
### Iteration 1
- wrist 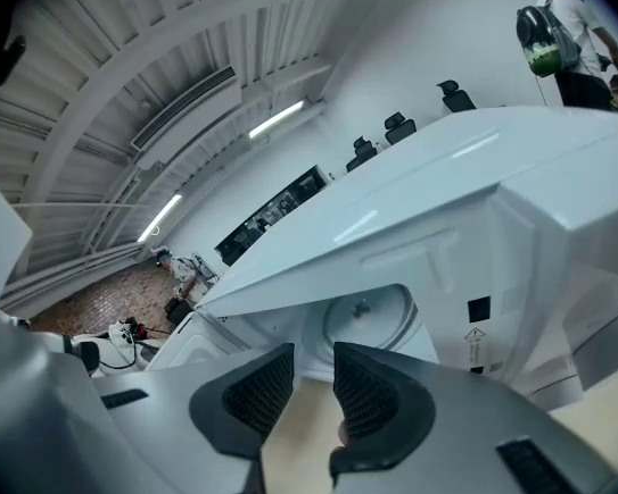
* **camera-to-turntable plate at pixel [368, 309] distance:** 30.6cm.

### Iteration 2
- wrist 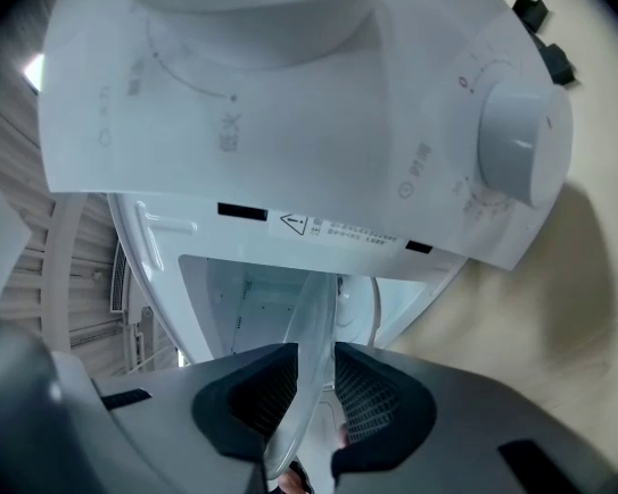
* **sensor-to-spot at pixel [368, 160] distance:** 4.9cm.
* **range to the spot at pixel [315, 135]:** 4.4cm.
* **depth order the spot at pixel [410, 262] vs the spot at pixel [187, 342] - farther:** The spot at pixel [187, 342].
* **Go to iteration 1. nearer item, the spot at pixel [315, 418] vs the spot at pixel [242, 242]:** The spot at pixel [315, 418].
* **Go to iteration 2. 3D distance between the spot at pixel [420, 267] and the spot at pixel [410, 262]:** 1.3cm.

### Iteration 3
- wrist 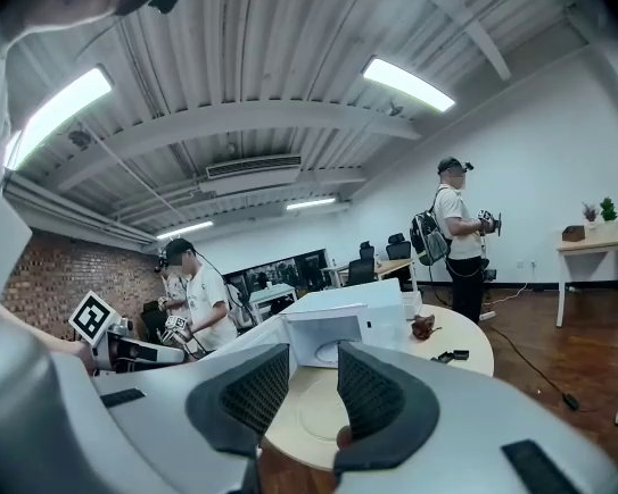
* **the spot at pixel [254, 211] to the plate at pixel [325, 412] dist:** 453.0cm.
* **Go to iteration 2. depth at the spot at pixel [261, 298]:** 42.0cm.
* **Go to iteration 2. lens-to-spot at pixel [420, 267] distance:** 10.8cm.
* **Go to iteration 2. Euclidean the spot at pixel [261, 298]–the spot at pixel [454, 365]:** 40.6cm.
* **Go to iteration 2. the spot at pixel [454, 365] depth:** 11.4cm.
